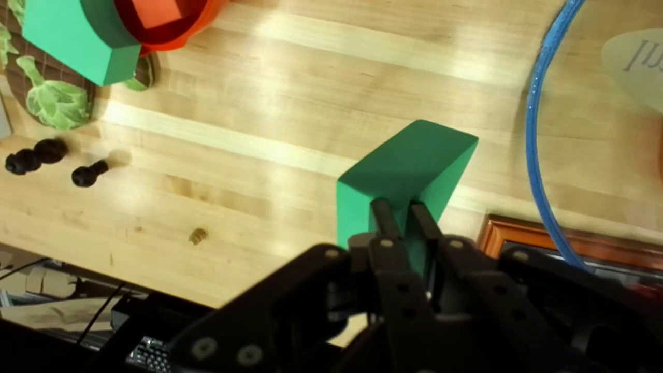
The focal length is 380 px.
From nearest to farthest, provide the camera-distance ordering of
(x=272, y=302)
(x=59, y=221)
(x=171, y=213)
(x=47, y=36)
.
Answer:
(x=272, y=302)
(x=47, y=36)
(x=171, y=213)
(x=59, y=221)

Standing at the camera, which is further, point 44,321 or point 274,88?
point 44,321

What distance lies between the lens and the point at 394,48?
35.8 cm

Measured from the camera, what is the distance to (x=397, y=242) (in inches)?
5.06

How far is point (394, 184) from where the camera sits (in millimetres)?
177

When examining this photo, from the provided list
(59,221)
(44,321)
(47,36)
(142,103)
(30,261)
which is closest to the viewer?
(47,36)

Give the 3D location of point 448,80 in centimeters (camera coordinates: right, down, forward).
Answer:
(11.0, -10.0, 35.9)

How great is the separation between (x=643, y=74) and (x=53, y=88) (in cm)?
58.8

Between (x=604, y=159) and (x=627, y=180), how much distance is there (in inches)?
1.25

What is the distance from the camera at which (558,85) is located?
342mm

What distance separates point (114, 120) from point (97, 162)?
0.214 ft

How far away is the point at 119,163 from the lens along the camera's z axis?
1.613ft

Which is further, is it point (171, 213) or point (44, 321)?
point (44, 321)

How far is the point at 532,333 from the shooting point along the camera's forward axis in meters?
0.08

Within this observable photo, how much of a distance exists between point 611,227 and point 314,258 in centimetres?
39.7

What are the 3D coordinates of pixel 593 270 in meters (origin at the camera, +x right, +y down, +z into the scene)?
(0.267, 0.085, 0.388)

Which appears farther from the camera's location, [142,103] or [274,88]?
[142,103]

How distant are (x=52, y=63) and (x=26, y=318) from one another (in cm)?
239.2

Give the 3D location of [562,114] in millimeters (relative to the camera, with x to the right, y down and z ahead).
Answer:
(213, -67, 351)

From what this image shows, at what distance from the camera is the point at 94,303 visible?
2106mm

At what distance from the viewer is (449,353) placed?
0.08 meters

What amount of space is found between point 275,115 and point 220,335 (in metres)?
0.35

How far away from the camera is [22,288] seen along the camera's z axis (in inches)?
84.42
